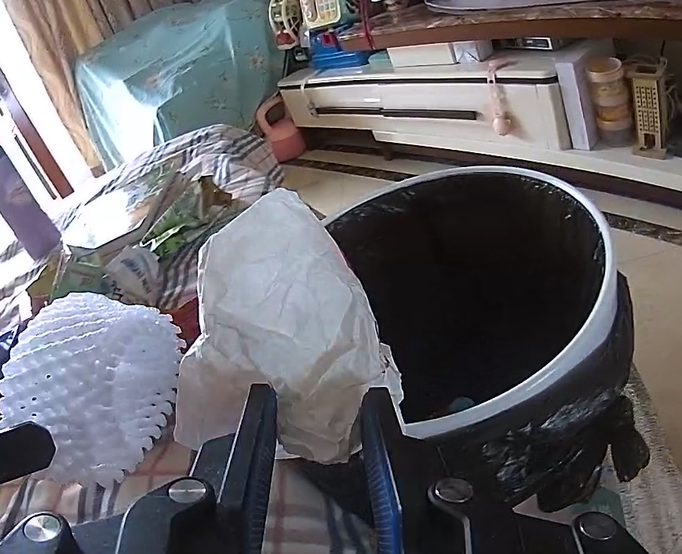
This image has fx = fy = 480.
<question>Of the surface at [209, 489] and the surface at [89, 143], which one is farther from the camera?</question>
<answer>the surface at [89, 143]</answer>
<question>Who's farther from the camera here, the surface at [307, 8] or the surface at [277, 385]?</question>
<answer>the surface at [307, 8]</answer>
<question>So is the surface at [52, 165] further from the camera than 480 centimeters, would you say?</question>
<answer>no</answer>
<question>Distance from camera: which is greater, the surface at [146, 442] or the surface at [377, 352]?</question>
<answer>the surface at [146, 442]</answer>
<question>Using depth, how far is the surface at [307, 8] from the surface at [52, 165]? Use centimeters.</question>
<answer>roughly 175.1 centimeters</answer>
